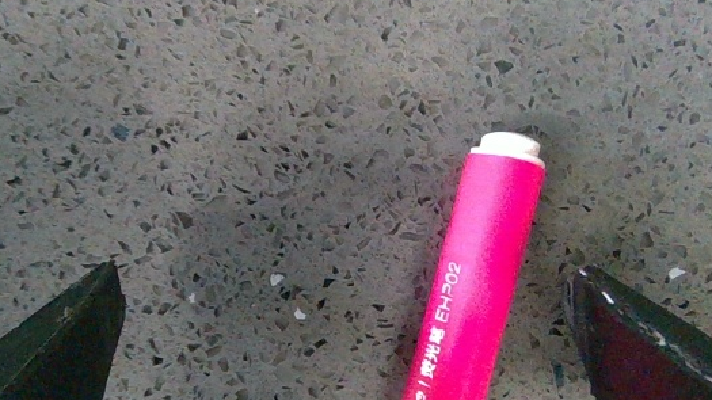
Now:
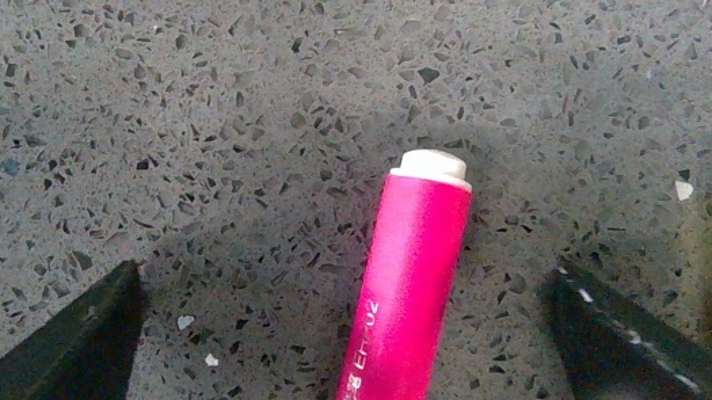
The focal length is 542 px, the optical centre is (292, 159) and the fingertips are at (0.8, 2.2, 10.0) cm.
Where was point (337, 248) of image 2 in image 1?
[417, 218]
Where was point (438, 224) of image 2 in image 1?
[517, 196]
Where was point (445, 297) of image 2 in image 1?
[519, 262]
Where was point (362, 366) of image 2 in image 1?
[445, 320]
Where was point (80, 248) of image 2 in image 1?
[182, 209]
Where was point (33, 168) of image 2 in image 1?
[141, 134]
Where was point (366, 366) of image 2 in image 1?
[449, 320]
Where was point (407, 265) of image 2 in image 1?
[488, 231]
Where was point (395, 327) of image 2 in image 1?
[477, 285]
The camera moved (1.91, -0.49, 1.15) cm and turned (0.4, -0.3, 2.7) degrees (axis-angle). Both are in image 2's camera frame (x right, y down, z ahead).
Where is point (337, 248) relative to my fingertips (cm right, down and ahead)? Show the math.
Same point in image 1: (417, 218)
Lens distortion: small
Without the rotation = (417, 218) rotated by (-0.4, 0.3, -2.7) degrees = (423, 216)
Parallax in x = 423 − 337 = 86 px
Pixels from centre = 423 − 292 = 131 px
Depth = (focal length × move right − pixels from centre × move ahead) / parallax = (542 × 1.91 − 131 × 1.15) / 86 = (1035.22 − 150.65) / 86 = 884.57 / 86 = 10.3 cm
Right of the camera = (x − centre x) × depth / focal length = (337 − 292) × 10.3 / 542 = 0.9 cm
Down from the camera = (y − centre y) × depth / focal length = (248 − 159) × 10.3 / 542 = 1.7 cm
Offset = (right, down, depth) − fingertips = (0.9, 1.7, 10.3) − (0.8, 2.2, 10.0) = (0.1, -0.5, 0.3) cm
Between the fingers? maybe
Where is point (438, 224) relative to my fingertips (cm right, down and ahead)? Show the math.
Same point in image 1: (517, 196)
Lens distortion: small
Without the rotation = (517, 196) rotated by (-0.4, 0.3, -2.7) degrees = (522, 189)
Parallax in x = 522 − 438 = 84 px
Pixels from centre = 522 − 292 = 230 px
Depth = (focal length × move right − pixels from centre × move ahead) / parallax = (542 × 1.91 − 230 × 1.15) / 84 = (1035.22 − 264.5) / 84 = 770.72 / 84 = 9.2 cm
Right of the camera = (x − centre x) × depth / focal length = (438 − 292) × 9.2 / 542 = 2.5 cm
Down from the camera = (y − centre y) × depth / focal length = (224 − 159) × 9.2 / 542 = 1.1 cm
Offset = (right, down, depth) − fingertips = (2.5, 1.1, 9.2) − (0.8, 2.2, 10.0) = (1.7, -1.1, -0.8) cm
Between the fingers? maybe
